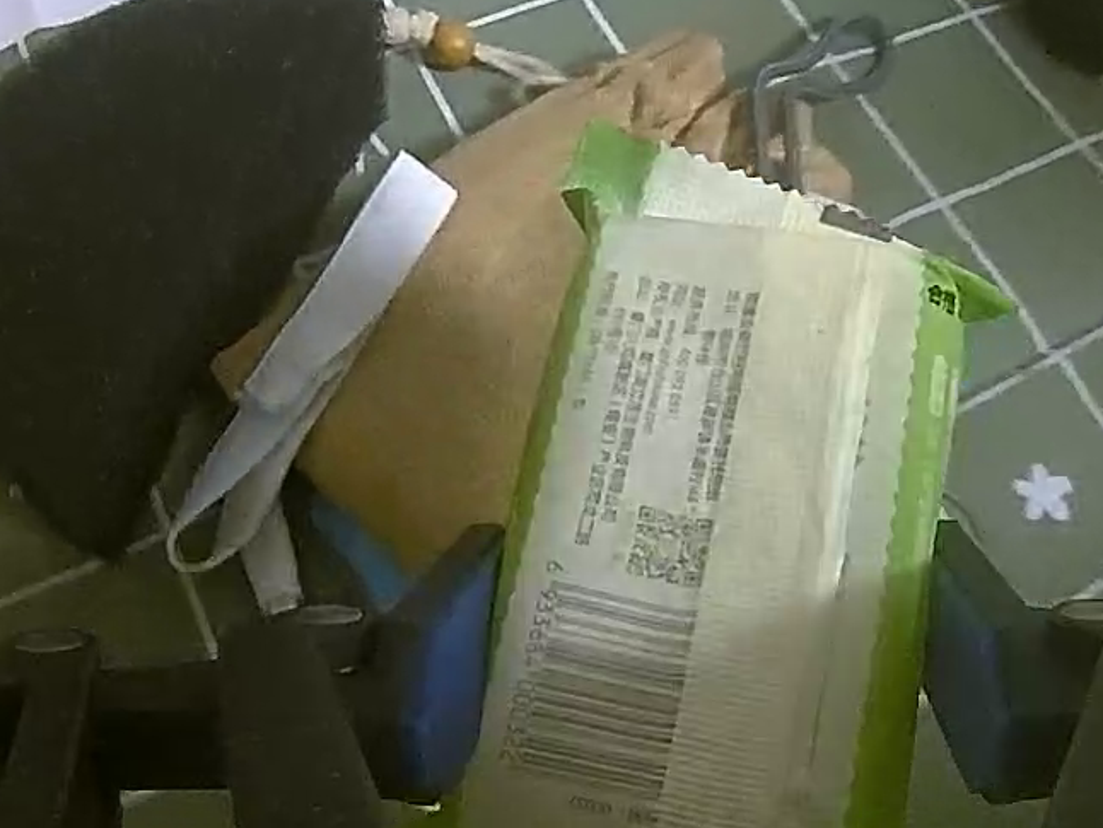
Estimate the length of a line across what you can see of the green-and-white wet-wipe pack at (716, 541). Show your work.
Real span ≈ 4.5 cm
Opposite edges: (517, 507), (926, 577)
Span in pixels = √((926 − 517)² + (577 − 507)²) = 415 px
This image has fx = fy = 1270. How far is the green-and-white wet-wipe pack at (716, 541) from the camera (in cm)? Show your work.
Distance = focal length × real span / span in pixels = 1270 × 4.5 / 415 = 13.8 cm
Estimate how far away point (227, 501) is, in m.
0.230
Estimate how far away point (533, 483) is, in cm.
13.9
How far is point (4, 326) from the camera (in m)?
0.211
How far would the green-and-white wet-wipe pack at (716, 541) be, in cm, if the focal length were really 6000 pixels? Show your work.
Distance = focal length × real span / span in pixels = 6000 × 4.5 / 415 = 65.1 cm
